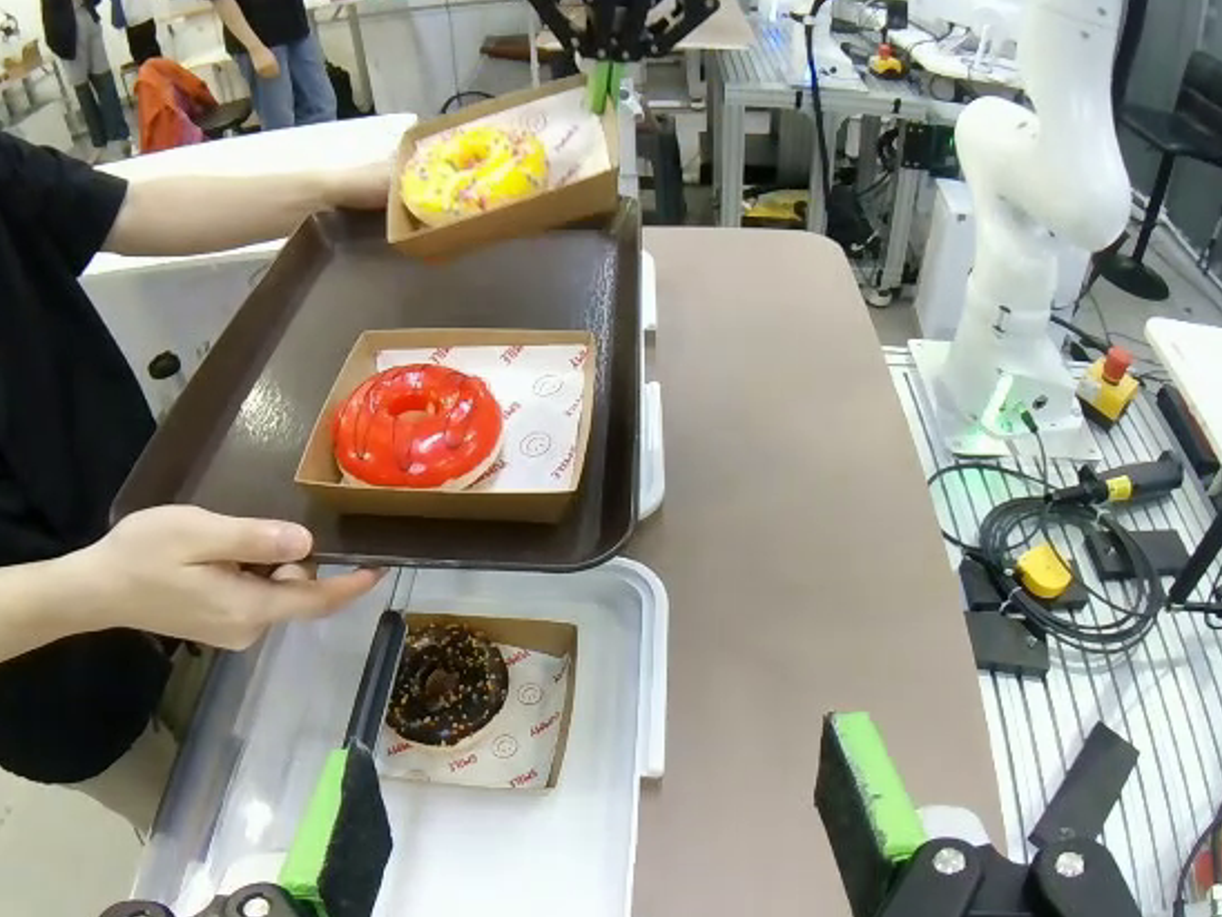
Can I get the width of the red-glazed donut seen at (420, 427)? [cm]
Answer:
8.7
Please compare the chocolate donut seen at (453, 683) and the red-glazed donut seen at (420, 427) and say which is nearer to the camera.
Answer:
red-glazed donut
